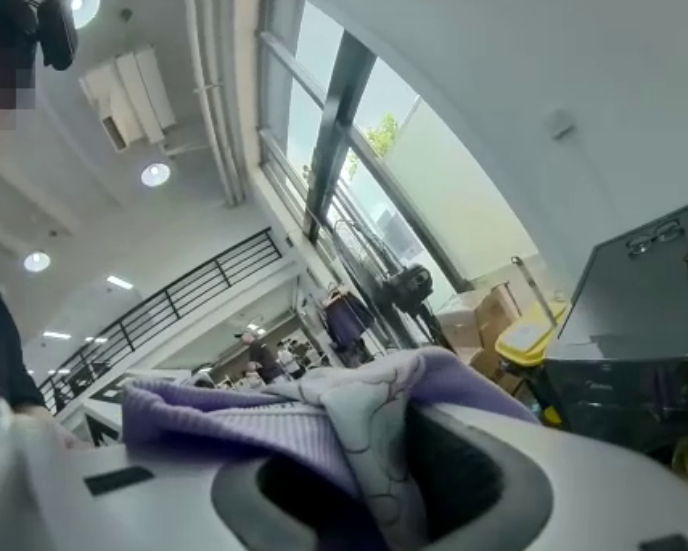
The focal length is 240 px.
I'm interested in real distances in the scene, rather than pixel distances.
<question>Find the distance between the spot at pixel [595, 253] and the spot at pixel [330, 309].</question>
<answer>320cm.</answer>
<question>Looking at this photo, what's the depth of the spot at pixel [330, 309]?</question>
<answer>349cm.</answer>
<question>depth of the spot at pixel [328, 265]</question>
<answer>426cm.</answer>
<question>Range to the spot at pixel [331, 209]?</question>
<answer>313cm.</answer>
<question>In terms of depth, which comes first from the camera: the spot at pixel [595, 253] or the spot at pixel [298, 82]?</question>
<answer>The spot at pixel [595, 253].</answer>
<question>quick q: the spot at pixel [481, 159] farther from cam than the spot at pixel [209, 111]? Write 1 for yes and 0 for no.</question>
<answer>0</answer>
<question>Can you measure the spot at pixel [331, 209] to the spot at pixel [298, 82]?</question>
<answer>153cm.</answer>
